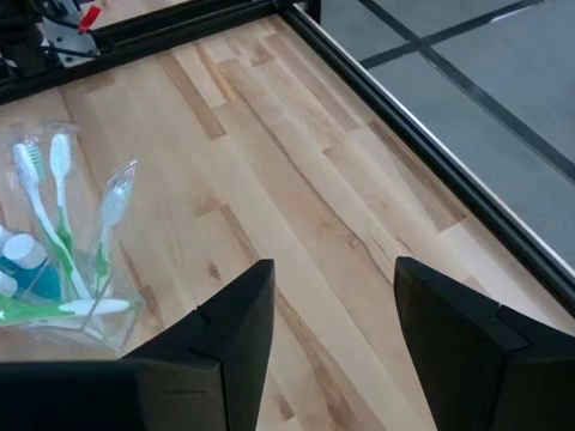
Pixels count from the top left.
Relative to the hand, does the green-and-white toothbrush at (x=7, y=317) fall on the left or right? Reply in plain English.
Left, as far as I can tell.

How far ahead along the tool axis is the green-and-white toothbrush at (x=7, y=317) from the TCP? Reply in plain English.
Looks like 134 mm.

In this camera frame, is the green-and-white toothbrush at (x=7, y=317) above or below where the gripper is pointing, i.e. should it move up or down? Reply in plain English.
Shift down, then it points at the green-and-white toothbrush at (x=7, y=317).

